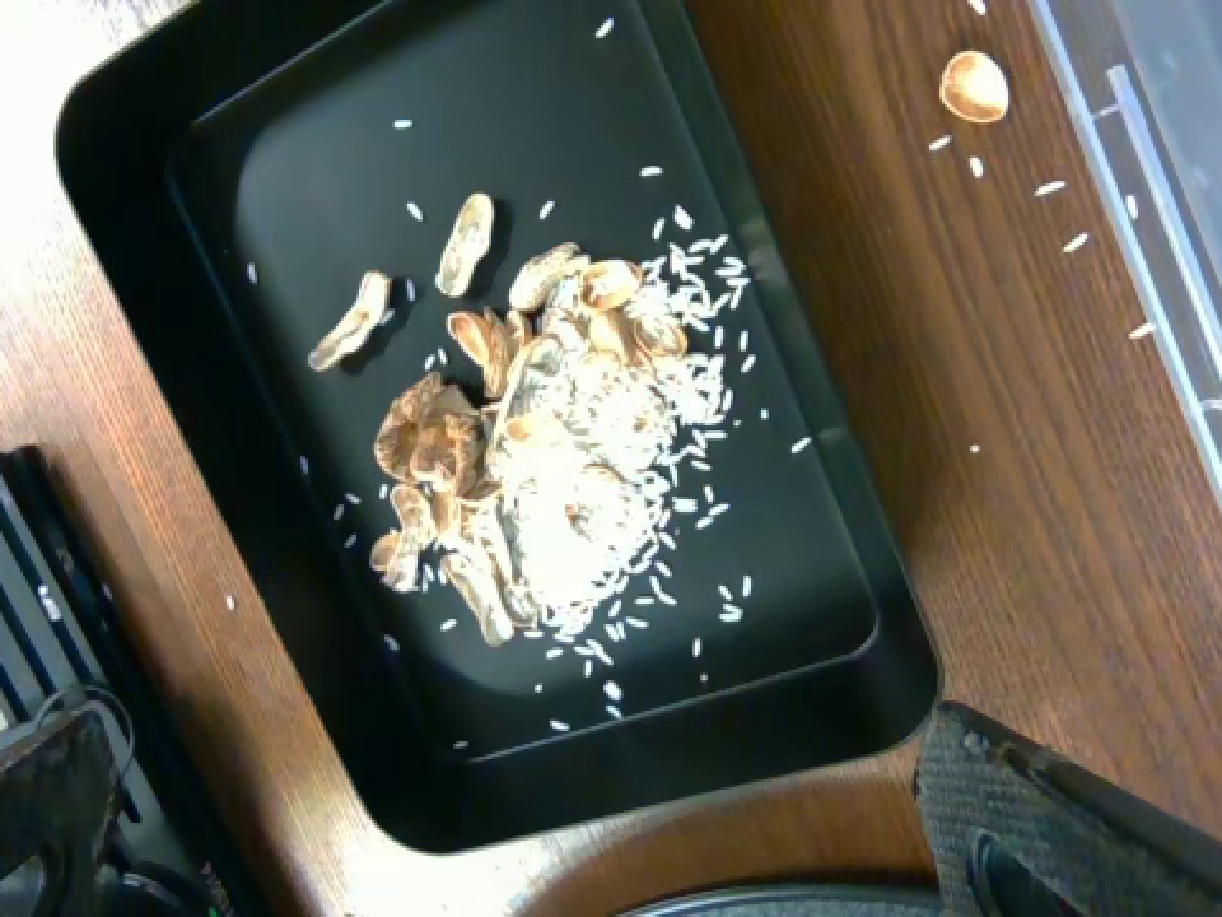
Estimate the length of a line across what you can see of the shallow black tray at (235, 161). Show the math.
Real size ≈ 18.8 cm
Edge pixels: (220, 504), (785, 280)
Size in pixels = √((785 - 220)² + (504 - 280)²) = 608 px
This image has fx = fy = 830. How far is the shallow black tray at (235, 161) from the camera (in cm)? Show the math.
Distance = focal length · real size / size in pixels = 830 · 18.8 / 608 = 25.7 cm
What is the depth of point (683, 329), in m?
0.254
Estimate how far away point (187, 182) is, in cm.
28.4
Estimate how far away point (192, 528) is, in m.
0.316
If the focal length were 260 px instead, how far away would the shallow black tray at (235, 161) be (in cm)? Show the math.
Distance = focal length · real size / size in pixels = 260 · 18.8 / 608 = 8.0 cm
